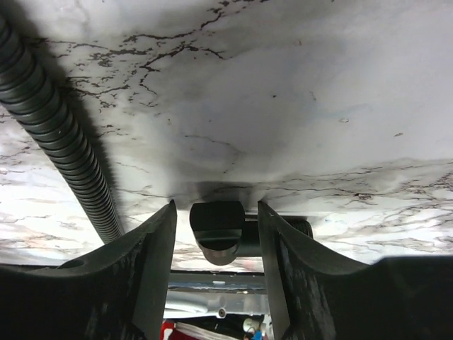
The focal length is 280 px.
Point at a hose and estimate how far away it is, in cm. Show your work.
Position in the image: (56, 127)
Opposite edges: (35, 141), (74, 115)
Span in pixels = sqrt((74 - 35)**2 + (141 - 115)**2) = 47 px
Actual span ~ 1.5 cm
Distance from the camera = focal length * actual span / span in pixels = 280 * 1.5 / 47 = 8.9 cm
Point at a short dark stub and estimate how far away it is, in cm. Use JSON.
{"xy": [216, 230], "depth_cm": 12.3}
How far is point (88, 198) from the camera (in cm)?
12.2
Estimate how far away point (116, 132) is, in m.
0.098
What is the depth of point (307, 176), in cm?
11.9
